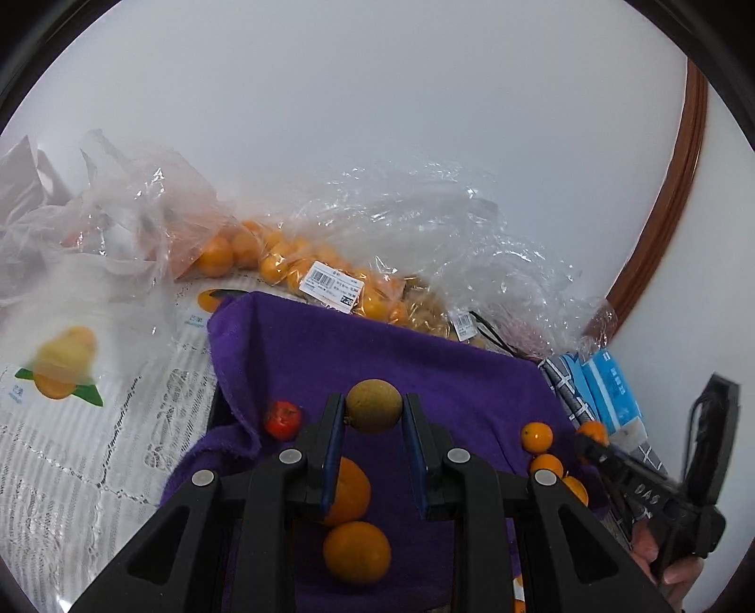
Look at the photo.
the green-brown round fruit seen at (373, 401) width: 2.2 cm
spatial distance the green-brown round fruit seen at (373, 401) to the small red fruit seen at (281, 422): 7.2 cm
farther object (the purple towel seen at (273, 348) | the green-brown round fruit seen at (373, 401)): the purple towel
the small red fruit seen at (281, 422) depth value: 15.3 cm
